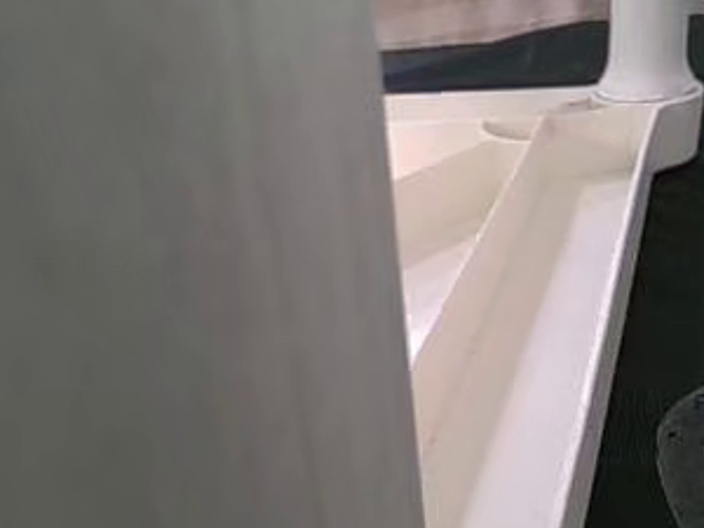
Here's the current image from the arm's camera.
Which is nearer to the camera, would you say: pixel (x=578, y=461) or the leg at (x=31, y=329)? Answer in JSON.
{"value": "leg at (x=31, y=329)"}
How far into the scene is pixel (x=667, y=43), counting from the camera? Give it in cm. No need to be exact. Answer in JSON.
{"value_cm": 46}
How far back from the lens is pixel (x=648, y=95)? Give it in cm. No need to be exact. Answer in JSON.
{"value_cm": 46}
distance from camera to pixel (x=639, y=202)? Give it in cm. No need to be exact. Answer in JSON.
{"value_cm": 36}
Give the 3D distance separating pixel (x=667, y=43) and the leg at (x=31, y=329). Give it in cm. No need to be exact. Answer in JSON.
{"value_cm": 45}
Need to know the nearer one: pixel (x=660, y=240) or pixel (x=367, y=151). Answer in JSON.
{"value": "pixel (x=367, y=151)"}
